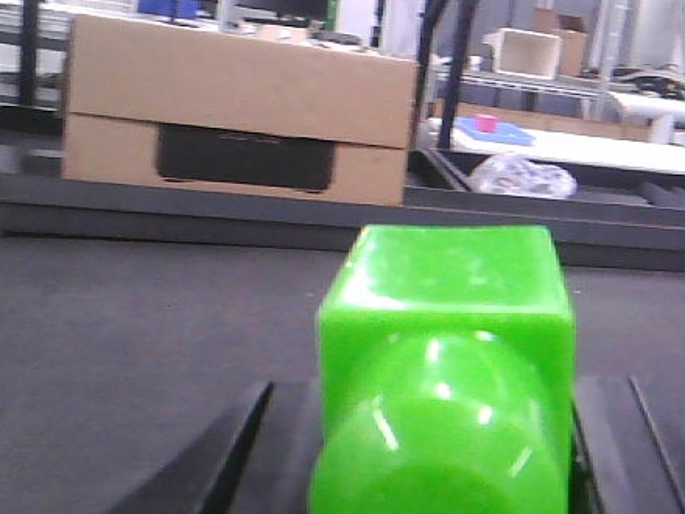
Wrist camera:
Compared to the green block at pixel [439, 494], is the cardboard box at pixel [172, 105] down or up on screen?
Up.
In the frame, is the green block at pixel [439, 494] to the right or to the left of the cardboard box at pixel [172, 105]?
Right.
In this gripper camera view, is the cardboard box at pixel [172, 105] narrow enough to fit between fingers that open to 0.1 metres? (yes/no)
No.
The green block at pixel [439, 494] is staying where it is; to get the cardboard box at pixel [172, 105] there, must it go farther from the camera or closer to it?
Closer.
